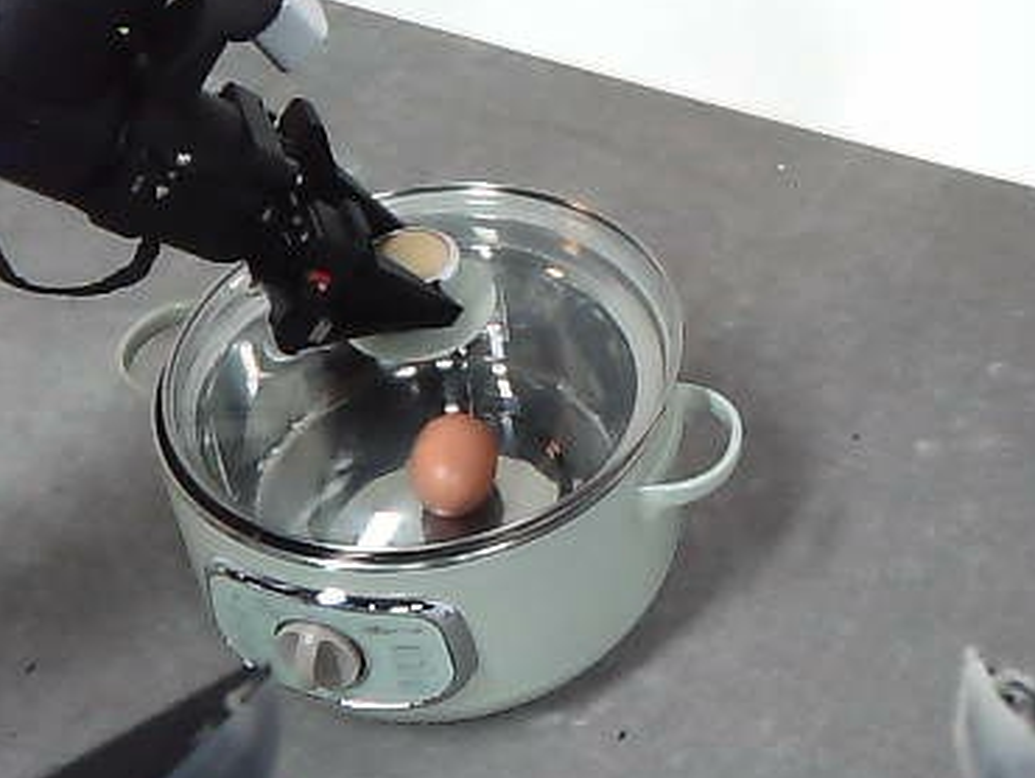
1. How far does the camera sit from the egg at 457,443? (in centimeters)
61 cm
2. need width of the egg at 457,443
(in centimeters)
4 cm
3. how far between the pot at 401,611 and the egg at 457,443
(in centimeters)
12 cm
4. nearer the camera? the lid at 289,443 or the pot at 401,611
the pot
